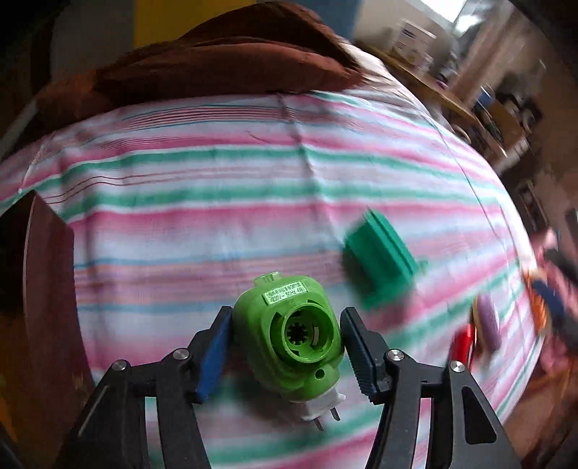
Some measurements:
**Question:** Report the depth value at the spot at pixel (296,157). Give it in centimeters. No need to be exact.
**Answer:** 19 centimeters

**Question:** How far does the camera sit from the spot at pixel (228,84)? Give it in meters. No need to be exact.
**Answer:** 0.20 meters

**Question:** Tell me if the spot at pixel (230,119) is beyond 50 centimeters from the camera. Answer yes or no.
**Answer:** no

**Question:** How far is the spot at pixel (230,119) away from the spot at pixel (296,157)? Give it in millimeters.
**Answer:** 85 millimeters

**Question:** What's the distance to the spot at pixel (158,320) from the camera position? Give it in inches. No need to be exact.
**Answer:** 4 inches

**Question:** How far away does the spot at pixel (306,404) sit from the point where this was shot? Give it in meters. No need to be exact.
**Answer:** 0.10 meters

